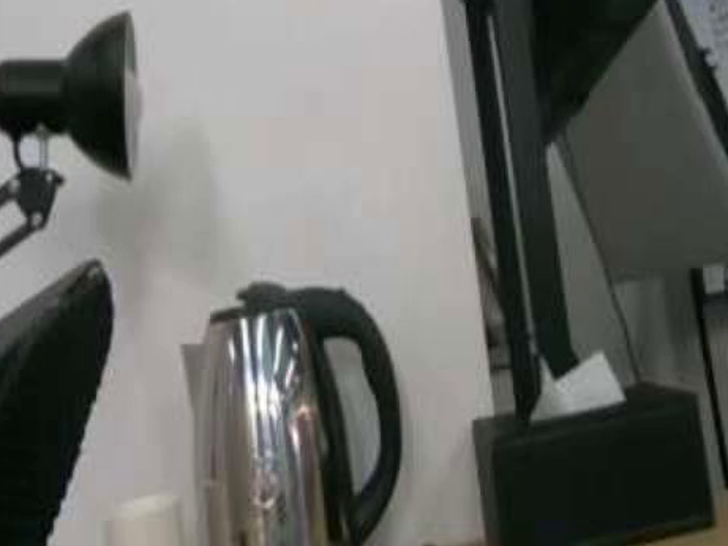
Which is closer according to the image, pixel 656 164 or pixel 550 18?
pixel 550 18

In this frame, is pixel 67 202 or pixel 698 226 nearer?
pixel 67 202

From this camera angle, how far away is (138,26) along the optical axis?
87.6 centimetres

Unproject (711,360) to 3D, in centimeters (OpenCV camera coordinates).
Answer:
(131.2, 24.6, 291.5)

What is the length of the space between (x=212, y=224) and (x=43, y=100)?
0.24m

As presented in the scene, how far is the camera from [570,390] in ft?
2.62

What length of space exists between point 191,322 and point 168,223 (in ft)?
0.29

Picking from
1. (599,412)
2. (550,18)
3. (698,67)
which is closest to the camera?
(599,412)

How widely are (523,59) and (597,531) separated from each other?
1.476 ft

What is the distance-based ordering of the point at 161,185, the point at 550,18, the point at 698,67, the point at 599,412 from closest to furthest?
the point at 599,412 → the point at 161,185 → the point at 550,18 → the point at 698,67

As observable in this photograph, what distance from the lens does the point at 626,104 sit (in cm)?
190.1

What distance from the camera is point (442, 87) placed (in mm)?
853

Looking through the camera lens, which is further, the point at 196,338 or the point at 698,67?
the point at 698,67

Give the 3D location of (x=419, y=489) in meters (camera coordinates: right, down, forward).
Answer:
(0.061, 0.178, 0.862)

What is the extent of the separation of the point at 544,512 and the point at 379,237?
278 millimetres

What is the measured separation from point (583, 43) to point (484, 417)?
0.36 metres

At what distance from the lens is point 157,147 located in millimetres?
877

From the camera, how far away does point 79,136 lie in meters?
0.68

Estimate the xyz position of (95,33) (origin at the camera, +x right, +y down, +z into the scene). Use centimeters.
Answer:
(-24.6, -16.4, 68.8)

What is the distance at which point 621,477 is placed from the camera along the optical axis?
74.2cm

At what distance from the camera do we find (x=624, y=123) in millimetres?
1940

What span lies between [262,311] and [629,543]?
38.5 cm

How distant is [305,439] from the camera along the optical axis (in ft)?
2.42
